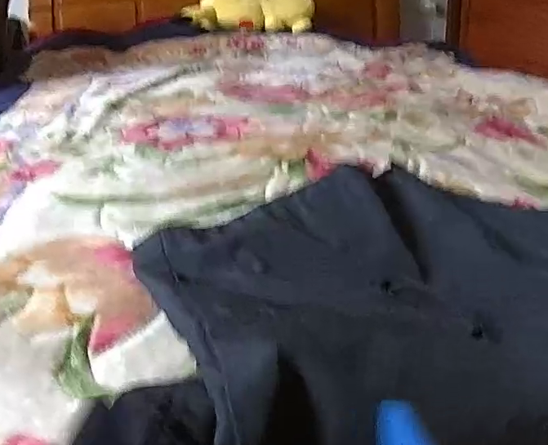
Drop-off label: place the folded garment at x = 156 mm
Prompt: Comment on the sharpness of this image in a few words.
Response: Soft and somewhat blurry

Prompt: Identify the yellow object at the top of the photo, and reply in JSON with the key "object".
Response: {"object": "plush toy"}

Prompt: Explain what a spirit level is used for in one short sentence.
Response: A spirit level is used to check whether a surface is perfectly horizontal or vertical.

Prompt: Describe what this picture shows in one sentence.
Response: A dark garment lies on a bed covered with a flowery blanket, with a yellow plush toy near the wooden headboard at the far end.

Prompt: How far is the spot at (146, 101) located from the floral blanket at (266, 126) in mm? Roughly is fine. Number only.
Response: 297

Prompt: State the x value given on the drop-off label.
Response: 156 mm

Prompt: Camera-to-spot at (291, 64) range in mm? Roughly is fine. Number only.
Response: 1418

